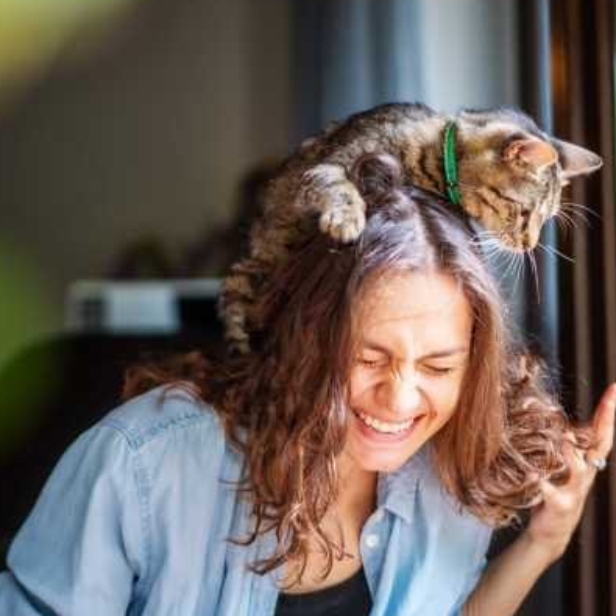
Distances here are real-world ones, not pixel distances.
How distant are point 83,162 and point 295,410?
10.8 feet

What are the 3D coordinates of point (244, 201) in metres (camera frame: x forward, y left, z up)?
(3.70, 0.17, 0.28)

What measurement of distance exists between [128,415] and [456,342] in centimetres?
29

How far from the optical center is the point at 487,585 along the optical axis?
53.7 inches

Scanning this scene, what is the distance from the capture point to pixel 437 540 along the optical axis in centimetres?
132

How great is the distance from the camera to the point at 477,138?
4.56ft

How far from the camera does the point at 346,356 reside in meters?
1.19

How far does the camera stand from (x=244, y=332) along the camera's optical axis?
1353mm

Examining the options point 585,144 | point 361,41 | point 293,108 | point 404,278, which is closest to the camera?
point 404,278

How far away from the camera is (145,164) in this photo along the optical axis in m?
4.28

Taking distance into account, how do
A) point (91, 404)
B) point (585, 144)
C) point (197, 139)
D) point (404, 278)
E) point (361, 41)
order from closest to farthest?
point (404, 278), point (585, 144), point (91, 404), point (361, 41), point (197, 139)

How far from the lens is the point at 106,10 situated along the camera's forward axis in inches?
174

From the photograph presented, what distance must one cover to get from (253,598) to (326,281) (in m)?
0.29

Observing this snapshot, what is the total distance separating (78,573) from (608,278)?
29.1 inches

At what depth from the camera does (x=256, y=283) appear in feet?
4.53

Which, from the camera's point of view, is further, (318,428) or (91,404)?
(91,404)

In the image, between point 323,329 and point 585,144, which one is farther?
point 585,144

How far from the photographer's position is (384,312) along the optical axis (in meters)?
1.19

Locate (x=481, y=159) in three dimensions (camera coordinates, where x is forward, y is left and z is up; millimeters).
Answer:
(1353, -165, 142)

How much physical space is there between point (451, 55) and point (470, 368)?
1276mm

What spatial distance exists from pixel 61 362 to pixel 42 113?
2555mm

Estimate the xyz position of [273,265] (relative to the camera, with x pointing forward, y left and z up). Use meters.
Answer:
(1.36, 0.03, 0.04)
